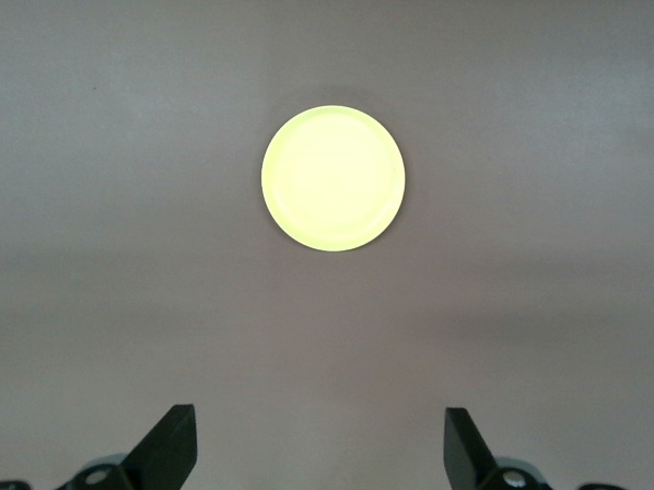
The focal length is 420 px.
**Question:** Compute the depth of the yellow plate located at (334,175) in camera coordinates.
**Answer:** 22.0 inches

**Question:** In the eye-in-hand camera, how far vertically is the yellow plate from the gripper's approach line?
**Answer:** 5.1 inches up

